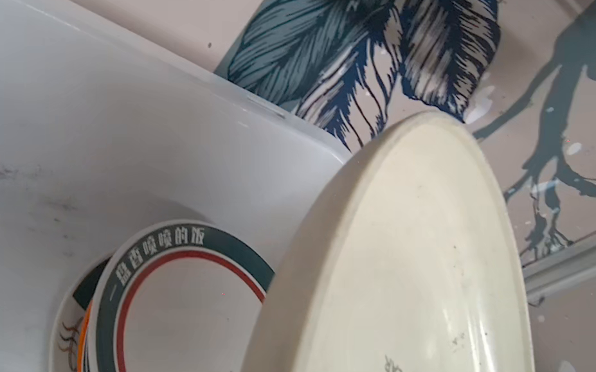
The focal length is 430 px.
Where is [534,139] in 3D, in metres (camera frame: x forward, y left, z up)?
(0.507, -0.244, 0.045)

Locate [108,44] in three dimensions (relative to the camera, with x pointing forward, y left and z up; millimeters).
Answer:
(251, 117, 81)

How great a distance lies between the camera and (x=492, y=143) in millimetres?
496

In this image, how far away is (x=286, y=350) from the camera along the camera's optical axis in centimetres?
7.5

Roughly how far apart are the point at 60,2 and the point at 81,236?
167mm

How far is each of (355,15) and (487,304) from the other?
0.683 ft

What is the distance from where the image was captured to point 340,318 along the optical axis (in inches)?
5.57

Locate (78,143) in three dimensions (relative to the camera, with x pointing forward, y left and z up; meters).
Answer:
(0.295, 0.161, 0.029)

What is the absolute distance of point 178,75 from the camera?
0.930 ft

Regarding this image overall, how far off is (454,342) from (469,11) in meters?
0.249

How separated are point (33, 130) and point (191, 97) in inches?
4.39

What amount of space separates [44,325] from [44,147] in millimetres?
118

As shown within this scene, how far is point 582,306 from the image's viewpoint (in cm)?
72.7

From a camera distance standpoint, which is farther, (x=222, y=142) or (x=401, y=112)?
(x=401, y=112)

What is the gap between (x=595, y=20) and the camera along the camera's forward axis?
39.6 cm

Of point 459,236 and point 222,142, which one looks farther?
point 222,142

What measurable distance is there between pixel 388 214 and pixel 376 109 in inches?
10.44

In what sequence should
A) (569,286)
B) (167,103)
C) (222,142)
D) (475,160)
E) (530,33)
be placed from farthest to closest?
(569,286) > (530,33) > (222,142) > (167,103) > (475,160)

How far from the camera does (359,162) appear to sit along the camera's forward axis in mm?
108

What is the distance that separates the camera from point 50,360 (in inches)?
9.97

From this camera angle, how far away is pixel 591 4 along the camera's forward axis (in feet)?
1.249

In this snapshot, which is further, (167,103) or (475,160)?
(167,103)

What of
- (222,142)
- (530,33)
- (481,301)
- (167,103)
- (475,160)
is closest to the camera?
(475,160)
